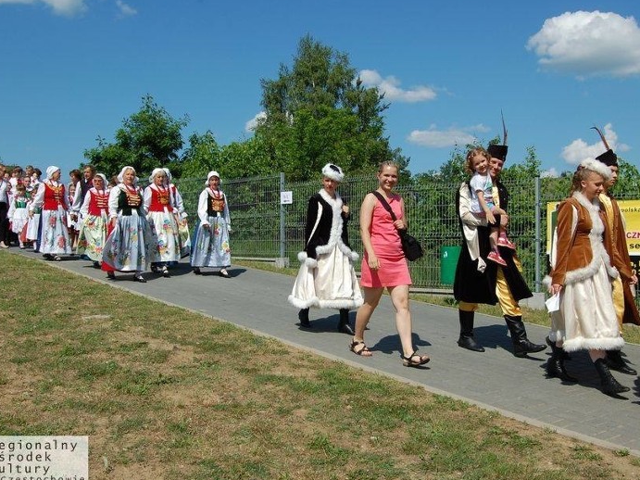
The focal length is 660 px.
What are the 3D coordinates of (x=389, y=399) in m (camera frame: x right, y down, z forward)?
(0.60, 1.38, 5.74)

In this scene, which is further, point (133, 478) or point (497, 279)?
point (497, 279)

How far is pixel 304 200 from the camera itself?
16.0 meters

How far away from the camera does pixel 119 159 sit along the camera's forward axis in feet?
124

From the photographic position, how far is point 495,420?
540 centimetres

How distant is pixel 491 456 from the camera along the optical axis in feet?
15.3

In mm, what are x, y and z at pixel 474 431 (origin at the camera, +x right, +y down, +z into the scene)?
(1198, 1481, 5144)

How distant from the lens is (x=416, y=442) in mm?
4889

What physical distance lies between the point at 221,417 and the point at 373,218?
115 inches

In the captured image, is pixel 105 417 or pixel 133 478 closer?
pixel 133 478

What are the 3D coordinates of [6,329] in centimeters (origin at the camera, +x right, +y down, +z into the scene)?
(-368, 105, 782)

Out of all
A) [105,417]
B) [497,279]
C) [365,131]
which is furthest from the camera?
[365,131]

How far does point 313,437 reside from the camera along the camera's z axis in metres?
4.97

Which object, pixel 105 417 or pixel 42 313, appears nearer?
pixel 105 417

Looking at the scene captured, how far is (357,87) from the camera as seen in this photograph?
58.2 m

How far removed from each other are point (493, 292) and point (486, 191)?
118 centimetres

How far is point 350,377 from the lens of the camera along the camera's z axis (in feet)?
20.9

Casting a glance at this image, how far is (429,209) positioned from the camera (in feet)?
43.2

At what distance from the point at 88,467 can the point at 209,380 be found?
1769mm

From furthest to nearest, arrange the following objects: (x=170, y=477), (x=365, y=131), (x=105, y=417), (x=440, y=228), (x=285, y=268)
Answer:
(x=365, y=131)
(x=285, y=268)
(x=440, y=228)
(x=105, y=417)
(x=170, y=477)

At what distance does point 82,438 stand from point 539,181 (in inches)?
357

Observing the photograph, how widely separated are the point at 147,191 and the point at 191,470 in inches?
403

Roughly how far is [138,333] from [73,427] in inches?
111
